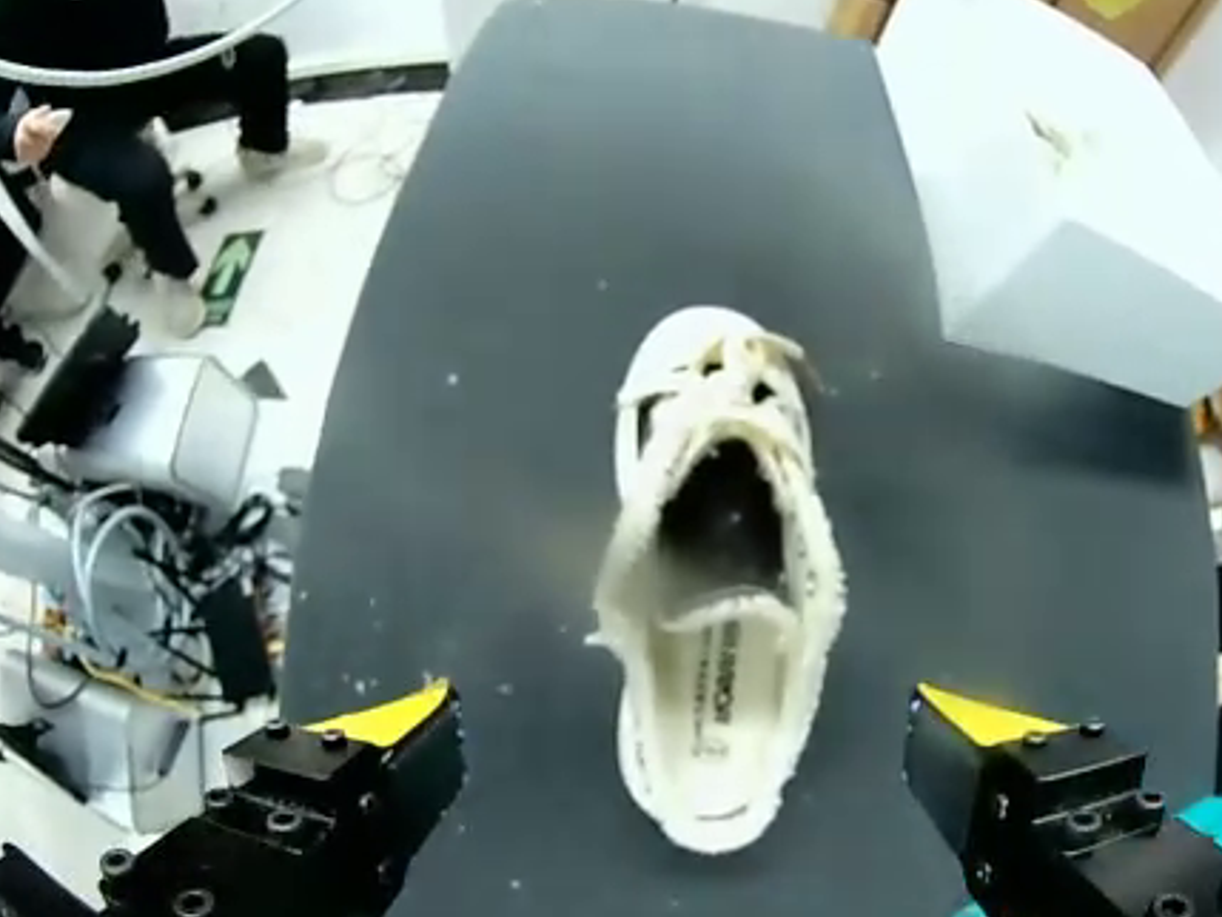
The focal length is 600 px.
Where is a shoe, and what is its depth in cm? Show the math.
Pixel: (719, 593)
Edge pixels: (601, 567), (844, 596)
Apparent size = sqrt((844 - 601)**2 + (596 - 567)**2) = 245 px
True size ~ 8.9 cm
Distance from the camera = focal length * true size / apparent size = 600 * 8.9 / 245 = 21.8 cm
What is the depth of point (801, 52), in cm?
46.8
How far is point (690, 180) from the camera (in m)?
0.39
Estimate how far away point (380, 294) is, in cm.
32.8
